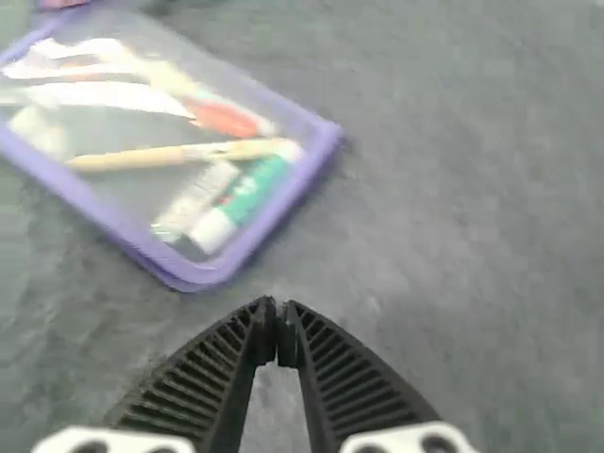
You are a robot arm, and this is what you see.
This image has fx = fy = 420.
The spot at (142, 214) — depth, in inches? Roughly is fine. 10
If I drew a straight line from the spot at (387, 436) to the spot at (440, 108), how long would it be, in inches? Roughly is fine. 10
What's the camera depth reading for the spot at (397, 300), in inches? Roughly is fine. 10
What distance is the spot at (152, 395) from the camera at, in inches? Roughly is fine. 4
Let me know the depth of the spot at (299, 39). I need it in inches. Roughly is fine. 12
